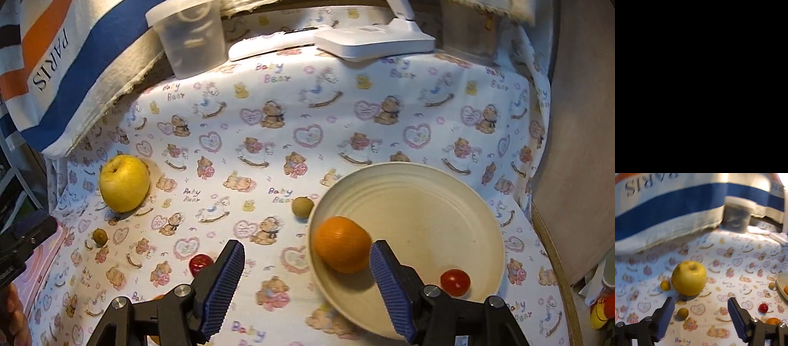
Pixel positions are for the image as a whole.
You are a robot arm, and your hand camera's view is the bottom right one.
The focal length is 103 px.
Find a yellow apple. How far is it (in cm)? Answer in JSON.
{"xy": [689, 278], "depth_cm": 22.4}
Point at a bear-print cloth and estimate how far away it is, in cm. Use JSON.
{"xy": [717, 344], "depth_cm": 16.1}
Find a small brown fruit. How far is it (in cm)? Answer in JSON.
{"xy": [683, 313], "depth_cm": 19.8}
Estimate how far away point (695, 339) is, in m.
0.169
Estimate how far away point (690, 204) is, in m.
0.184
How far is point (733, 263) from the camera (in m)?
0.323
